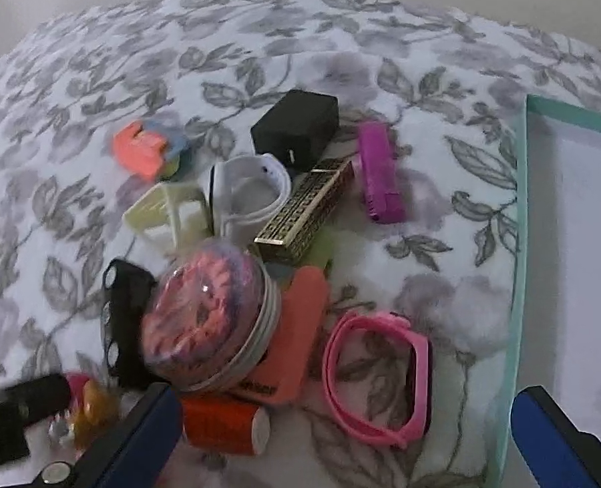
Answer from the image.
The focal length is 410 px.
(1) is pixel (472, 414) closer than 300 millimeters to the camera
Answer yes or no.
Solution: Yes.
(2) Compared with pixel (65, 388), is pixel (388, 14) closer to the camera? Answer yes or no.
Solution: No.
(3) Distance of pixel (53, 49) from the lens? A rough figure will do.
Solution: About 496 millimeters.
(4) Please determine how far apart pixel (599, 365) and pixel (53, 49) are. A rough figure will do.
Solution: About 727 millimeters.
